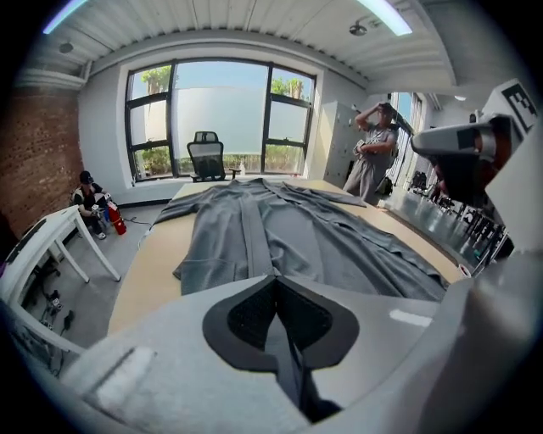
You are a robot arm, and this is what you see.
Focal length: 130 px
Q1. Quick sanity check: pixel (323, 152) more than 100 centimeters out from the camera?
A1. Yes

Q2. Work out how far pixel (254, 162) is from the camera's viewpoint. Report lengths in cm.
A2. 235.6 centimeters

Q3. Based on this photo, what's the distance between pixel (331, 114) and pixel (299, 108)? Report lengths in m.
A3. 0.726 meters

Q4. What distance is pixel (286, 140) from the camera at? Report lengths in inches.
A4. 89.8 inches

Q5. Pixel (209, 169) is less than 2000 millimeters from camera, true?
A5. Yes

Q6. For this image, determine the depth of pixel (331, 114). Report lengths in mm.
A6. 1628 millimeters

